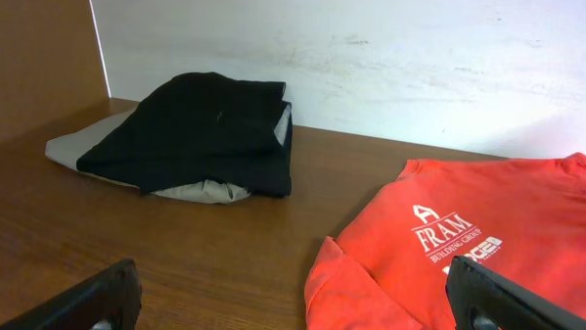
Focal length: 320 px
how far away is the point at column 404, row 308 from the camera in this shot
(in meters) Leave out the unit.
0.285

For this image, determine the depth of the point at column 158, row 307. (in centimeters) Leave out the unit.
27.2

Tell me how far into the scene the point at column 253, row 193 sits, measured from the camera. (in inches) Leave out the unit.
16.8

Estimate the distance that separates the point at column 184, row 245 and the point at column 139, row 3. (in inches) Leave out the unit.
19.6

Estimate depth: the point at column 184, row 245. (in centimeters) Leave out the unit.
33.7

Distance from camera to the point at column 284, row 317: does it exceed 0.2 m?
Yes.

